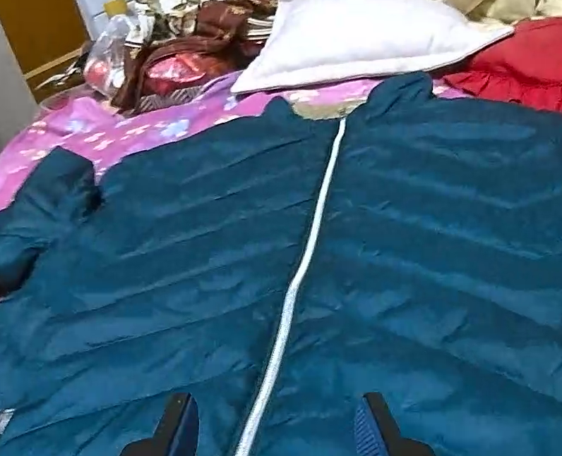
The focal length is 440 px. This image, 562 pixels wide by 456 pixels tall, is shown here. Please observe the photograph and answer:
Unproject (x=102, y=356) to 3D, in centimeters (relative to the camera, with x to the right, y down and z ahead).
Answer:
(-11.2, 7.8, 24.7)

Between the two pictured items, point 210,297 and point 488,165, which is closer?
point 210,297

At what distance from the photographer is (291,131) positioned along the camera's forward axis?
0.454 meters

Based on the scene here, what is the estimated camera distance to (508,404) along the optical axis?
0.521ft

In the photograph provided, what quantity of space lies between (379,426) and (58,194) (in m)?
0.403

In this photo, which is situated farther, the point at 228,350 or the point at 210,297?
the point at 210,297

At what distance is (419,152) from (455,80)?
25.9 centimetres

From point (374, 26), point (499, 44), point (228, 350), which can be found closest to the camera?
point (228, 350)

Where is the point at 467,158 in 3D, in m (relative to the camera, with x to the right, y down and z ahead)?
(0.155, -0.062, 0.340)

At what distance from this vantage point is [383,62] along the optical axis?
0.598 metres

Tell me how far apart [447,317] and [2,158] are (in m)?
0.873

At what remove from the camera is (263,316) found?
0.834 feet

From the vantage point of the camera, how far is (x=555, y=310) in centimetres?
19.9

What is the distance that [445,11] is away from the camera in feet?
2.106

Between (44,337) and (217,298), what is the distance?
0.136 m

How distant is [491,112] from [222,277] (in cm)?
30.7

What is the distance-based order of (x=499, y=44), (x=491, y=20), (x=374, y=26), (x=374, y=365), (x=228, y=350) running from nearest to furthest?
(x=374, y=365)
(x=228, y=350)
(x=499, y=44)
(x=374, y=26)
(x=491, y=20)

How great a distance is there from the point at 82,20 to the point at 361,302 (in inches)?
50.96

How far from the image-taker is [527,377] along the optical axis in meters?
0.168

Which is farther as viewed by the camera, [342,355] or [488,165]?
[488,165]

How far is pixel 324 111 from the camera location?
0.498 meters

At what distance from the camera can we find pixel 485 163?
327 millimetres

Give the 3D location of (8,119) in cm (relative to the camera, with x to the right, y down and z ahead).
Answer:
(-104.6, -46.5, 142.6)
